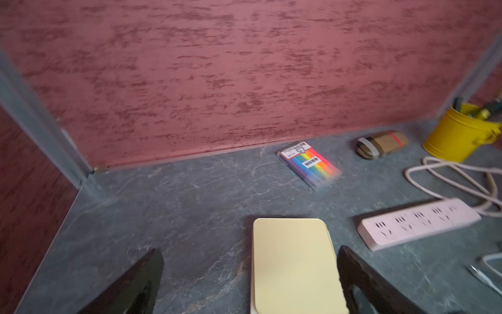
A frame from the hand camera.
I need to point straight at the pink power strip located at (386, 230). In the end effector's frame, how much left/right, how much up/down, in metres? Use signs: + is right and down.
0.238, 0.158
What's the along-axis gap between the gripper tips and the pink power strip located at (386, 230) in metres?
0.155
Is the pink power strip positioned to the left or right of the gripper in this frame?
right
